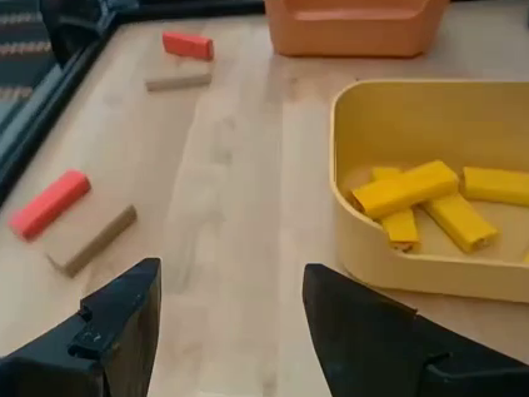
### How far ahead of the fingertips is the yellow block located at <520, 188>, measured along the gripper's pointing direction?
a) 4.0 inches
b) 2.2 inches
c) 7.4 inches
c)

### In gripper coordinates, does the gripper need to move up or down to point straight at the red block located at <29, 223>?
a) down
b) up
a)

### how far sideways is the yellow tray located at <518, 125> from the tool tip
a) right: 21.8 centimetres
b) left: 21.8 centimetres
a)

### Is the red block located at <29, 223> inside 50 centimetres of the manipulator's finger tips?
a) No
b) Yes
b)

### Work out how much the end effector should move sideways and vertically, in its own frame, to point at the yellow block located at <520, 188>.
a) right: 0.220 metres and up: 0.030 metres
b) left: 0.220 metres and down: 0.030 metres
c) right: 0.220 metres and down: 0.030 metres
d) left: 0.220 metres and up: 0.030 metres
c)

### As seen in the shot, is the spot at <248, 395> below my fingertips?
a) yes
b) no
a)

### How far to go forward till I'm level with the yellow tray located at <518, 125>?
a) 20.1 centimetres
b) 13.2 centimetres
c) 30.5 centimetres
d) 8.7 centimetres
a)

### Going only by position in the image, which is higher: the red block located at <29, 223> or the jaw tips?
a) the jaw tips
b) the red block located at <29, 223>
b)

